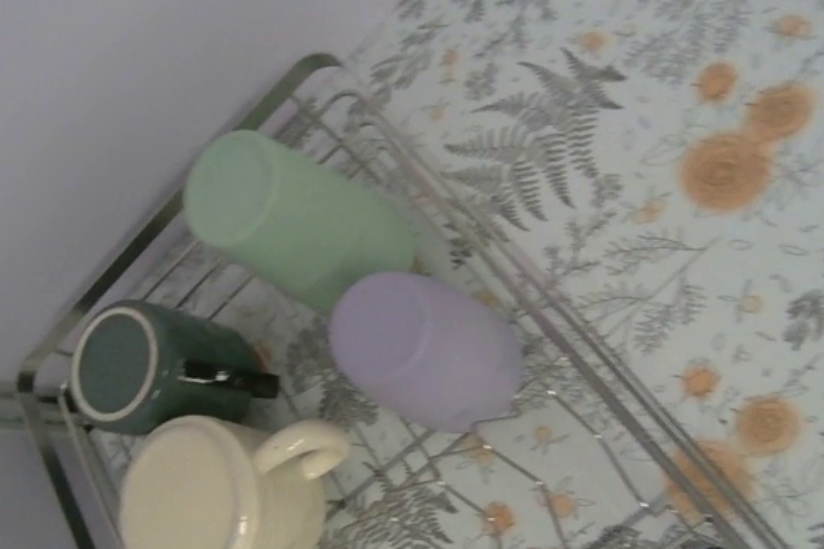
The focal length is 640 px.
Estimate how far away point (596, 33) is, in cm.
40.5
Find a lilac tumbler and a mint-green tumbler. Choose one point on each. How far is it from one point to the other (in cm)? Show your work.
Lilac tumbler: pixel (426, 348), depth ≈ 28.2 cm
Mint-green tumbler: pixel (293, 222), depth ≈ 31.7 cm
Gap in the image plane ≈ 8.8 cm
Depth gap = 31.7 − 28.2 = 3.5 cm
Total distance = √(gap in the image plane² + depth gap²) = √(8.8² + 3.5²) = 9.5 cm
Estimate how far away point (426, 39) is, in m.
0.462
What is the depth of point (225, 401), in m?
0.414
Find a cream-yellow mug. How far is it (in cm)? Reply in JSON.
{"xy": [221, 511], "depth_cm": 34.1}
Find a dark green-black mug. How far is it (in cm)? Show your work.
Location: (136, 363)
Opposite edges: (73, 353), (256, 399)
Size in the image = √((256 − 73)² + (399 − 353)²) = 189 px
Physical size ≈ 12.1 cm
Depth = focal length × physical size ÷ size in the image = 640 × 12.1 ÷ 189 = 41.0 cm
